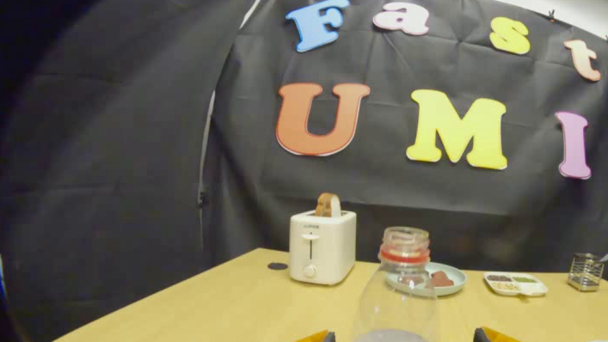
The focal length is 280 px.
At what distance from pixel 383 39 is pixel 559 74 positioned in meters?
0.746

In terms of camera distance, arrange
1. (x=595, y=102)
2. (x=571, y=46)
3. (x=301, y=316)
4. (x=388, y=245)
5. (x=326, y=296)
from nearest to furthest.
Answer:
1. (x=388, y=245)
2. (x=301, y=316)
3. (x=326, y=296)
4. (x=595, y=102)
5. (x=571, y=46)

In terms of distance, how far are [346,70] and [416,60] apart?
262 millimetres

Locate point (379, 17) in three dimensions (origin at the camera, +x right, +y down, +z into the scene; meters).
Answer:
(0.234, -0.774, 1.019)

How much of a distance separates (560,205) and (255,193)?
3.530 ft

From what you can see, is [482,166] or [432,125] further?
[432,125]

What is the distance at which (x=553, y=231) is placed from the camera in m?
0.665

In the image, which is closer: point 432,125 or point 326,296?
point 326,296

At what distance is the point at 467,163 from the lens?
0.799 meters

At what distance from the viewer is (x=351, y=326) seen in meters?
0.367

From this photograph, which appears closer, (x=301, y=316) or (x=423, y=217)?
(x=301, y=316)

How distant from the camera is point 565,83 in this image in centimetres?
74.2

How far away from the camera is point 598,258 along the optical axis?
0.392 meters

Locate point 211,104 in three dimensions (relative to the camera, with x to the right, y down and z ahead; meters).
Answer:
(-0.388, -0.313, 1.063)

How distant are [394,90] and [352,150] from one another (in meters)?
0.292

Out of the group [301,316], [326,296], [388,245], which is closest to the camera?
[388,245]

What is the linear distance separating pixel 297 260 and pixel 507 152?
778mm

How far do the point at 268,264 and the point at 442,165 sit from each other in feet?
2.059

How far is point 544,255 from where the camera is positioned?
658mm

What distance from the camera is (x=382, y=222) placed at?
32.49 inches

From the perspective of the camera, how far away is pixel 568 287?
421 mm

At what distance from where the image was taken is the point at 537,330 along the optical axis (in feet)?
0.859

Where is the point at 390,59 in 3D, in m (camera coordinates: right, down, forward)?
(0.279, -0.494, 0.958)
